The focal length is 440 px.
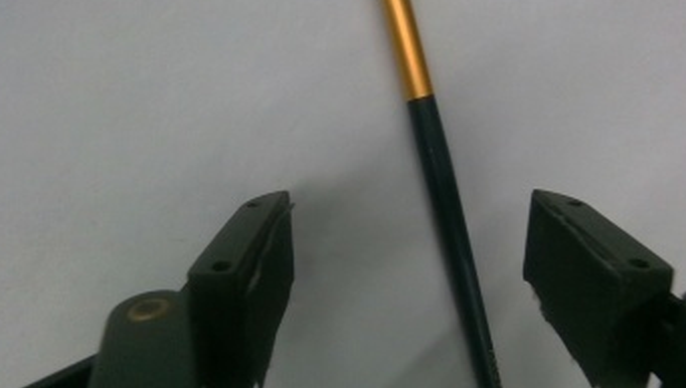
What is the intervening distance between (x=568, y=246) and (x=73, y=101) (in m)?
0.115

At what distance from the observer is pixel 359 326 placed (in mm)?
122

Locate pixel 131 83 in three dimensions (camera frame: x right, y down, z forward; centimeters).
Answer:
(-5.2, -2.7, 10.9)

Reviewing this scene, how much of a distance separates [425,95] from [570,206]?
0.046 metres

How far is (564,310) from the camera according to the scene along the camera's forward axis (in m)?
0.081

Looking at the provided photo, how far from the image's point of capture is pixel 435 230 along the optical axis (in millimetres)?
123

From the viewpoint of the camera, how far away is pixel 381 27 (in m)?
0.116

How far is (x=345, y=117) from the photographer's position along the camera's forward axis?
0.117 metres

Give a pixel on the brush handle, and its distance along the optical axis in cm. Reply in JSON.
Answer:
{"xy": [451, 226], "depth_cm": 11.8}

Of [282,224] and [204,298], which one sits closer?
[204,298]

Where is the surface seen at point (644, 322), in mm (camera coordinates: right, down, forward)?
(47, 20, 65)

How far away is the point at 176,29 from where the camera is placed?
0.359 feet

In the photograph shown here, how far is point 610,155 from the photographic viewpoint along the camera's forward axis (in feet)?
0.420

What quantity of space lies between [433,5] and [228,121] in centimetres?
6.3

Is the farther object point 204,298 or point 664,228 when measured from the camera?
point 664,228

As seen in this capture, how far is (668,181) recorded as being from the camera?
13.2 centimetres

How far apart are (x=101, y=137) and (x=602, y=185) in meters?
0.140

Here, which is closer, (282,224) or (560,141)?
(282,224)
